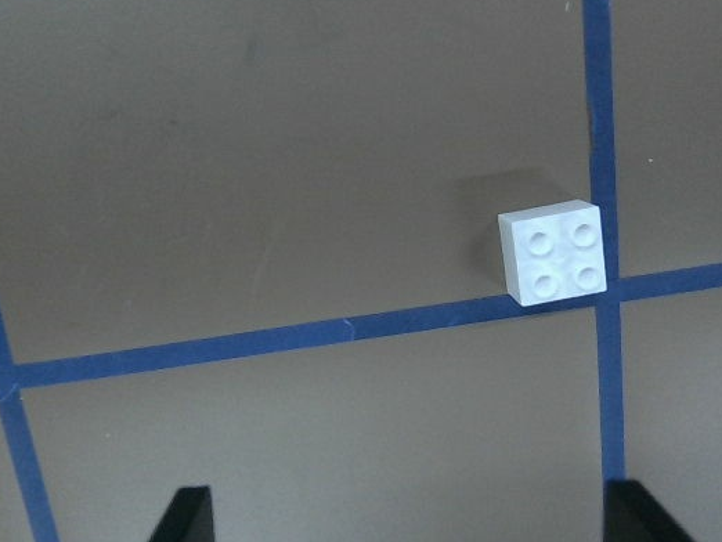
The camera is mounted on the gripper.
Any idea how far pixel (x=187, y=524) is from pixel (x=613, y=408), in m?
0.195 meters

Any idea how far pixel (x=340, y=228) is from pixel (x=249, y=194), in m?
0.036 meters

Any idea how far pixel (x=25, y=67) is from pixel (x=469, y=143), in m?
0.160 meters

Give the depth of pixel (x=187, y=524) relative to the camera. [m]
0.127 meters

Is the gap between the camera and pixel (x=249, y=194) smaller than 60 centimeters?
yes

